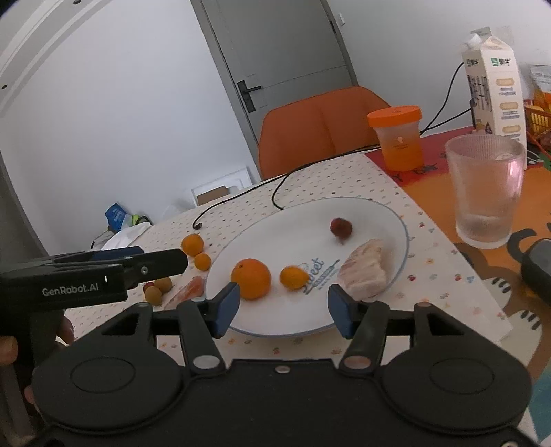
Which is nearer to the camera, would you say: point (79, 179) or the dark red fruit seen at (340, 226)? The dark red fruit seen at (340, 226).
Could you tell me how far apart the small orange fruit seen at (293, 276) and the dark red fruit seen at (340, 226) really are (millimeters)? Approx. 81mm.
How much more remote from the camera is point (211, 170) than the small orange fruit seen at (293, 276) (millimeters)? Approx. 1568mm.
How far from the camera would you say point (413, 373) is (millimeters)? Approx. 47mm.
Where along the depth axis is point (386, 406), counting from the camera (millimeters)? Approx. 40mm.
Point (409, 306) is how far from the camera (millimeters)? Approx. 187mm.
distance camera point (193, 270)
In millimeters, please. Approx. 366mm.
